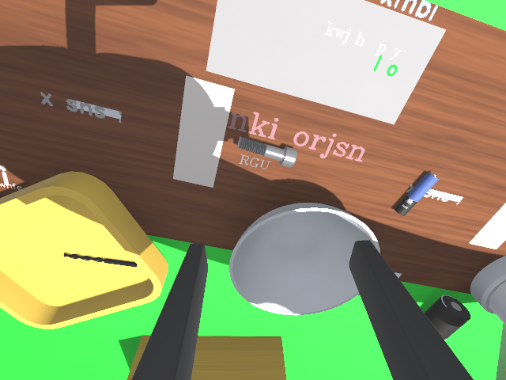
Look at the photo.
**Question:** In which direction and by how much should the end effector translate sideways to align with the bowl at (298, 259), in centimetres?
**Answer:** Right: 4.0 cm.

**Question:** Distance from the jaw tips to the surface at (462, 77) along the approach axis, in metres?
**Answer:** 0.133 m.

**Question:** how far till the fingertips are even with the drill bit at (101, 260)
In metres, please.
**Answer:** 0.117 m.

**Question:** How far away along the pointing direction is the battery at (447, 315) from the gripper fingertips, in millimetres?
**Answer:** 99 mm.

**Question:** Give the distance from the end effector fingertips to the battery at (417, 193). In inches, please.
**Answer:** 7.5 in.

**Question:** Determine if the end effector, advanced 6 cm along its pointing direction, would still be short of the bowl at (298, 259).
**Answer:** Yes.

